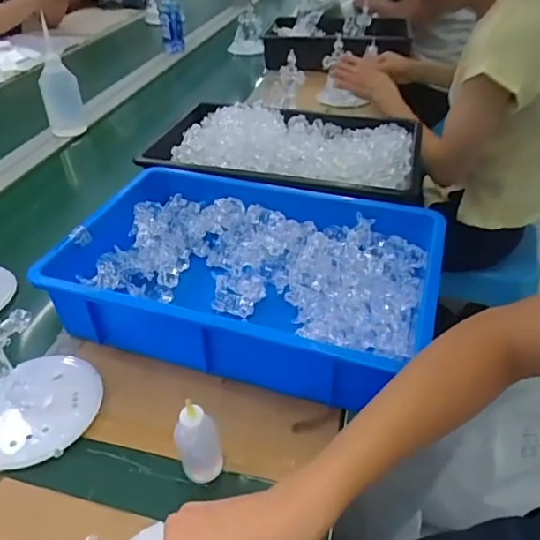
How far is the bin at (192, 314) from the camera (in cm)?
59.2
